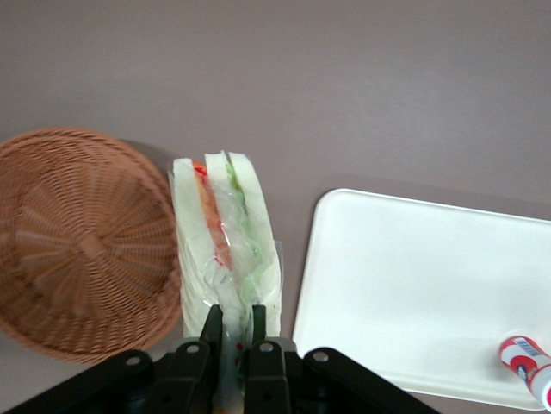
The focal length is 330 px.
distance the tray at (x=413, y=294) and the basket at (x=77, y=250)
Round it.

45 centimetres.

How far is the tray at (x=413, y=294) from where the picture was taken? Round it.

44 centimetres.

The sandwich at (x=226, y=242) and the basket at (x=77, y=250): how much farther off is the second one? Round it.

28 centimetres.

How far from the camera would you say the spot at (x=91, y=313) is? Round it.

45 centimetres.

how far the sandwich at (x=226, y=242) from the spot at (x=373, y=232)
Round it.

31 centimetres.

What is the distance between the camera and the spot at (x=373, y=232)? Round it.

43 centimetres.

